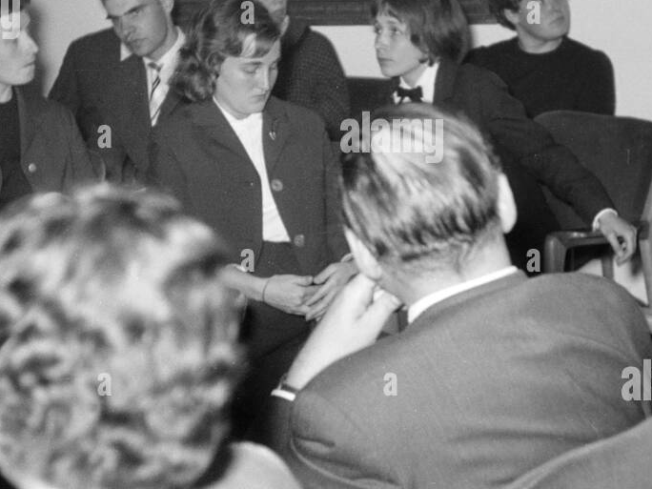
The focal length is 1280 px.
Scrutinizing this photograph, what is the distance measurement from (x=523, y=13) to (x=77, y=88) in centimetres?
150

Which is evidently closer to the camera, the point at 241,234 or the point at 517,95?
the point at 241,234

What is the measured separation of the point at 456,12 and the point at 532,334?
2.33 m

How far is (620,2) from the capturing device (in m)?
4.00

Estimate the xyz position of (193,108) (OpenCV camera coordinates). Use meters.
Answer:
(-0.30, -0.31, 2.94)

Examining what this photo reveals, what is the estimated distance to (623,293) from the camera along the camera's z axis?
5.38ft

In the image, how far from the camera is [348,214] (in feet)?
5.44

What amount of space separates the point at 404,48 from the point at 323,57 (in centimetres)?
46

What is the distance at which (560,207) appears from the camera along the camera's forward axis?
372cm

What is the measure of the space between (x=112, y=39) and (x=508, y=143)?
1.48m

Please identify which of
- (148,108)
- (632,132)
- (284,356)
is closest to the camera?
(284,356)

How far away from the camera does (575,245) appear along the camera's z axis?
3327 millimetres

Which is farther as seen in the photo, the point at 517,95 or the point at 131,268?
the point at 517,95

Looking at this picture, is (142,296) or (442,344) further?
(442,344)

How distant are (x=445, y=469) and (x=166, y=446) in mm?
388

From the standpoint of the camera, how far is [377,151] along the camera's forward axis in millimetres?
1659

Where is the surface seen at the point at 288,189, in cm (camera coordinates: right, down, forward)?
(-9, -13, 296)

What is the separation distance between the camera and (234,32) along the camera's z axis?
2842mm

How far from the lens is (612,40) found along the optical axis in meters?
4.04

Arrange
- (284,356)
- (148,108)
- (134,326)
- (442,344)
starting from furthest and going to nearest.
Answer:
(148,108) > (284,356) > (442,344) > (134,326)

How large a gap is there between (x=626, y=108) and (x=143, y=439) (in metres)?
3.21

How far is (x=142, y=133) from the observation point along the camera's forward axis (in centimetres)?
413

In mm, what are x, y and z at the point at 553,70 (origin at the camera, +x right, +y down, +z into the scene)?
(714, -547, 3986)
